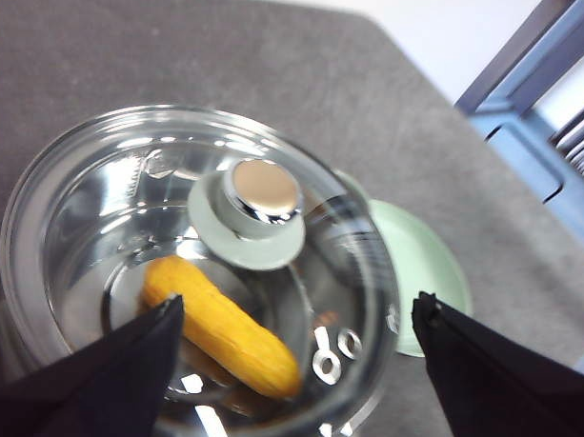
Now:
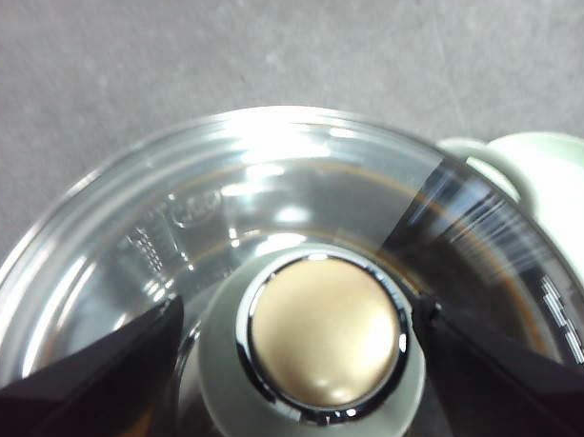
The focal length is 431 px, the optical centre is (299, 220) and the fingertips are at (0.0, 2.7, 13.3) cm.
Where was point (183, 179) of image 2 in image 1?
[174, 140]
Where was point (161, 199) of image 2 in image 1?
[153, 147]
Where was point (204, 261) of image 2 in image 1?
[148, 213]
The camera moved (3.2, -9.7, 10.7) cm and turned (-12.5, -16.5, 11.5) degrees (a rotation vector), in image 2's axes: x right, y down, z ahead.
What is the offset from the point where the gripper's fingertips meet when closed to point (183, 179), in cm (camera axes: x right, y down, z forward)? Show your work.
Match in image 1: (174, 140)
Lens distortion: small
Corrected for the turn = (174, 140) rotated by (12.5, 16.5, -11.5) degrees = (275, 59)
Disparity in y = 59 − 179 = -120 px
Pixels from centre = 59 − 220 = -161 px
Depth = (focal length × move down − pixels from centre × move ahead) / disparity = (431 × (-9.7) − (-161) × 10.7) / (-120) = (-4180.7 − (-1722.7)) / (-120) = -2458 / (-120) = 20.5 cm
Right of the camera = (x − centre x) × depth / focal length = (183 − 299) × 20.5 / 431 = -5.5 cm
Down from the camera = (y − centre y) × depth / focal length = (179 − 220) × 20.5 / 431 = -2.0 cm
Offset = (right, down, depth) − fingertips = (-5.5, -2.0, 20.5) − (0.0, 2.7, 13.3) = (-5.5, -4.7, 7.2) cm
Between the fingers? no
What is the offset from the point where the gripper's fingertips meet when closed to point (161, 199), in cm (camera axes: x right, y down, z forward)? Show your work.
Match in image 1: (153, 147)
Lens distortion: small
Corrected for the turn = (153, 147) rotated by (12.5, 16.5, -11.5) degrees = (257, 71)
Disparity in y = 71 − 199 = -128 px
Pixels from centre = 71 − 220 = -149 px
Depth = (focal length × move down − pixels from centre × move ahead) / disparity = (431 × (-9.7) − (-149) × 10.7) / (-128) = (-4180.7 − (-1594.3)) / (-128) = -2586.4 / (-128) = 20.2 cm
Right of the camera = (x − centre x) × depth / focal length = (161 − 299) × 20.2 / 431 = -6.5 cm
Down from the camera = (y − centre y) × depth / focal length = (199 − 220) × 20.2 / 431 = -1.0 cm
Offset = (right, down, depth) − fingertips = (-6.5, -1.0, 20.2) − (0.0, 2.7, 13.3) = (-6.5, -3.7, 6.9) cm
Between the fingers? no
